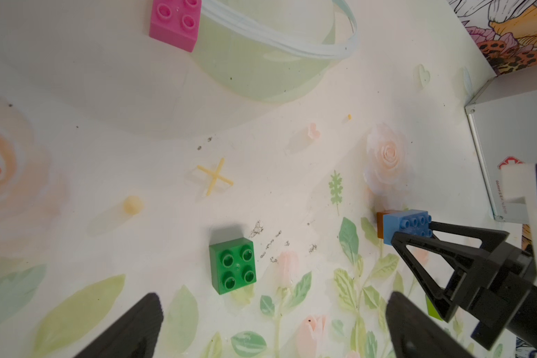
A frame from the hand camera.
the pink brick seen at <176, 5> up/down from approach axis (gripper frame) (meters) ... up: 0.115
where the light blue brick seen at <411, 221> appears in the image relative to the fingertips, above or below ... above
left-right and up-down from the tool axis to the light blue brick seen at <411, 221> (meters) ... right: 0.155 and down: 0.077
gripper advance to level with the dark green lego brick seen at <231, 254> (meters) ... 0.071
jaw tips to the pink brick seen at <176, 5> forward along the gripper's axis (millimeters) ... 139
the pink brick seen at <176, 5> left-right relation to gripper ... left
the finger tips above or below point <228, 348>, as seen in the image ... above
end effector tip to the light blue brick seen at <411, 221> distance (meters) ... 0.231
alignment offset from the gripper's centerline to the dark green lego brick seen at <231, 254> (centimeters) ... left: 3.4 and down: 4.3
